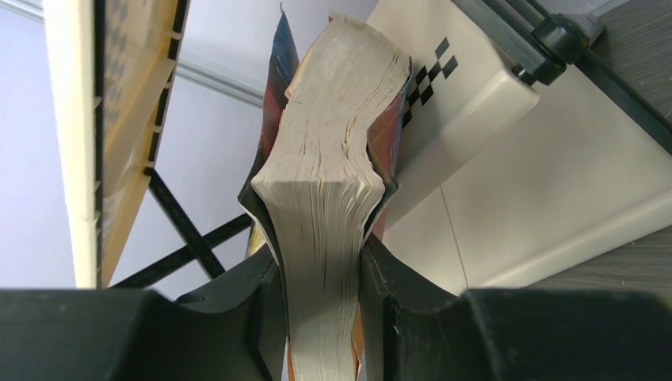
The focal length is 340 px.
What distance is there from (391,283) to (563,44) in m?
0.148

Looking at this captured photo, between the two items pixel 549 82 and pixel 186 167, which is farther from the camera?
pixel 186 167

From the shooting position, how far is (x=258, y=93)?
0.773 m

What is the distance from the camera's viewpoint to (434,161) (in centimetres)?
21.7

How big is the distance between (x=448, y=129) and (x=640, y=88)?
10.47 inches

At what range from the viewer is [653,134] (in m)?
0.259

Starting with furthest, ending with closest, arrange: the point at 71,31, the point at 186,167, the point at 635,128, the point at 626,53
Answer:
the point at 186,167 → the point at 626,53 → the point at 635,128 → the point at 71,31

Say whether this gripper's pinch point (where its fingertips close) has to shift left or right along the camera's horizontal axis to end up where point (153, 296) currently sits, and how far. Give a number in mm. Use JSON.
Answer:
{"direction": "left", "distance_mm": 18}

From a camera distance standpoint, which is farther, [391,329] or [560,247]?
[560,247]

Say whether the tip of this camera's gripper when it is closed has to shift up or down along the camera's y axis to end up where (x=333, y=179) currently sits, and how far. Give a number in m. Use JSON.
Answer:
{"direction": "up", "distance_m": 0.023}

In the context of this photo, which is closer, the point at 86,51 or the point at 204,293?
the point at 204,293

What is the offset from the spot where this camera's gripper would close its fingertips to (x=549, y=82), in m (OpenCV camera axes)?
(0.112, -0.074, 0.021)

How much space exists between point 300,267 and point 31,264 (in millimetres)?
678

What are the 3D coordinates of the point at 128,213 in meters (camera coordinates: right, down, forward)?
(-0.278, 0.025, 0.466)

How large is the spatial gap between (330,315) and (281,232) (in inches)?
1.53

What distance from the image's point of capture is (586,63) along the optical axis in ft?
0.888

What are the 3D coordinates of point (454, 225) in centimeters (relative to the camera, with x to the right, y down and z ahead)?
(16.5, 4.1, 46.1)

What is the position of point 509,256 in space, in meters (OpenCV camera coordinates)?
(0.194, 0.068, 0.372)

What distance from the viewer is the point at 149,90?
0.347 meters

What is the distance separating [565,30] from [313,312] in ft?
0.549

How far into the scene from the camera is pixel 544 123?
0.378 meters

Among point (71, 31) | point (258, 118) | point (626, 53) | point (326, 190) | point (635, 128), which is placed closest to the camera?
point (326, 190)

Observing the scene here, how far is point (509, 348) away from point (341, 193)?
0.272ft

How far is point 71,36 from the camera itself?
152 millimetres

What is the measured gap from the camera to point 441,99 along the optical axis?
8.45 inches

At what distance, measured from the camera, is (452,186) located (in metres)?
0.485

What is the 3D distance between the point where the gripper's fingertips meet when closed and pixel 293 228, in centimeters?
3.6
